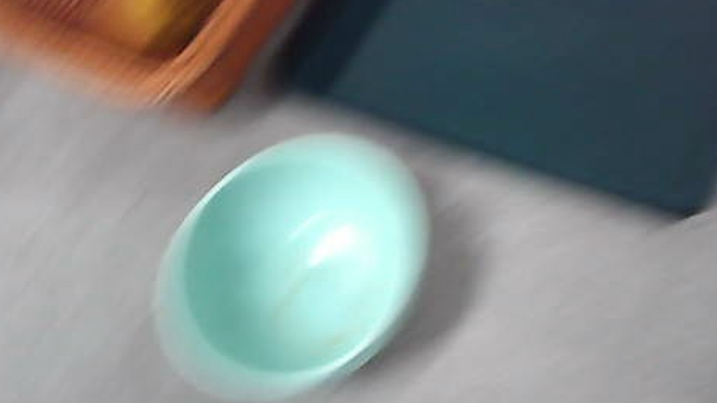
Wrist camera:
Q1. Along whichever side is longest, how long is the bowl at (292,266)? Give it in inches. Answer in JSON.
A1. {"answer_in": 6.6}

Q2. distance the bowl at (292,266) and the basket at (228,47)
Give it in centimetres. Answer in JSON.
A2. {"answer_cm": 13.8}

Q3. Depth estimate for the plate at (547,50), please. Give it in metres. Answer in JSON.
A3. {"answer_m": 0.397}

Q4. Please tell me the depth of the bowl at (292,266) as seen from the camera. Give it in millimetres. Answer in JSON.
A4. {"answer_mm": 379}

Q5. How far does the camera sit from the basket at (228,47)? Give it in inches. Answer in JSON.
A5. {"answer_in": 16.2}

